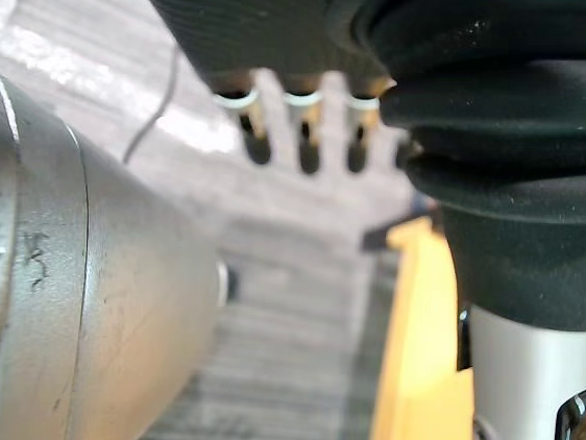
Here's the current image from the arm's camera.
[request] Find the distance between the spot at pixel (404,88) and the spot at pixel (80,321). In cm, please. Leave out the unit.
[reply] 10.2
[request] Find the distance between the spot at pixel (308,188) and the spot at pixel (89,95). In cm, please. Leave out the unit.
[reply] 37.7
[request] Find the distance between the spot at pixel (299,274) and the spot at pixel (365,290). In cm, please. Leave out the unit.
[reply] 14.1
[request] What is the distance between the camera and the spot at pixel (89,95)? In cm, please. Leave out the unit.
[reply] 51.3
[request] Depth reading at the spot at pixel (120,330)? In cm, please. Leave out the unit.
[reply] 11.0
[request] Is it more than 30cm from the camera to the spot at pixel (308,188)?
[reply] Yep
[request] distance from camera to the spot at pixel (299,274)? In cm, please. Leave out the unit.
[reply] 56.6
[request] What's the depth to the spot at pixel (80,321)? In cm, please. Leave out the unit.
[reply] 9.0
